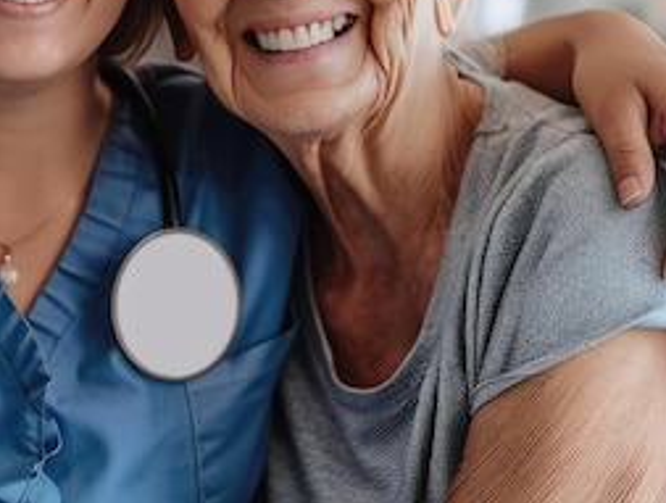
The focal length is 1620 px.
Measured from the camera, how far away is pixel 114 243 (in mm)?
1334

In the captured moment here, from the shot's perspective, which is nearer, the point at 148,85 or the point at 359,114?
the point at 359,114

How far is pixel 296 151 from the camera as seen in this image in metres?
1.28

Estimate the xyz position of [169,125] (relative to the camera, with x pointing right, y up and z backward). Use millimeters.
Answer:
(-144, 111, -1420)

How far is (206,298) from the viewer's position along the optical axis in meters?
1.30

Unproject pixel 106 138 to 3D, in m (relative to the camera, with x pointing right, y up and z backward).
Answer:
(-0.20, 0.10, -1.39)

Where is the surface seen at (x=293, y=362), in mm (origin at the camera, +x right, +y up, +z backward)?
(-34, -93, -1385)

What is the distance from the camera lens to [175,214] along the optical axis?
1341 millimetres

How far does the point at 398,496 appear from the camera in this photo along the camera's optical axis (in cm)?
126

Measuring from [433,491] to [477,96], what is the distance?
33 cm

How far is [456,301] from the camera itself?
4.01ft

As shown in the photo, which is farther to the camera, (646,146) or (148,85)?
(148,85)

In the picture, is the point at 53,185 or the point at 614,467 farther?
the point at 53,185

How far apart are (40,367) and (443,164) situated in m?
0.36

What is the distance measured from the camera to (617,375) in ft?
3.69

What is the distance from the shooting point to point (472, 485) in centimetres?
115

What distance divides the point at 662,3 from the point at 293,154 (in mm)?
7252

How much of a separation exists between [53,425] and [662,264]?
0.48m

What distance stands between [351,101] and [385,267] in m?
0.17

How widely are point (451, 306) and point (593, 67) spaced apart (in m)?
0.23

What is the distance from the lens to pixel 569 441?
1.11 metres
